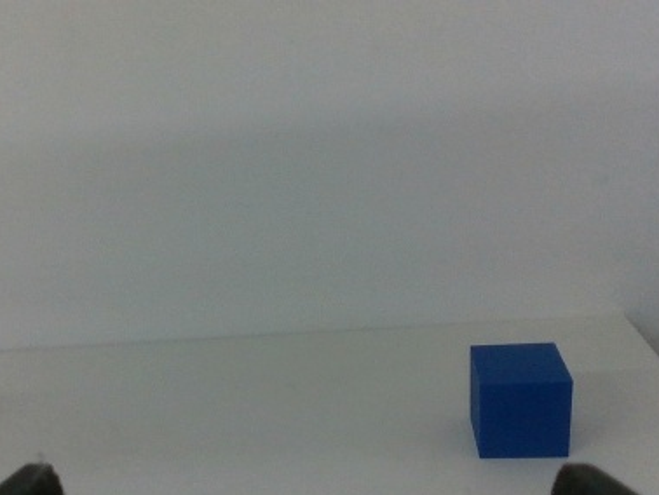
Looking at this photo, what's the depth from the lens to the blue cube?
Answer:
about 44.6 cm
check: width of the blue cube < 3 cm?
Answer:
no
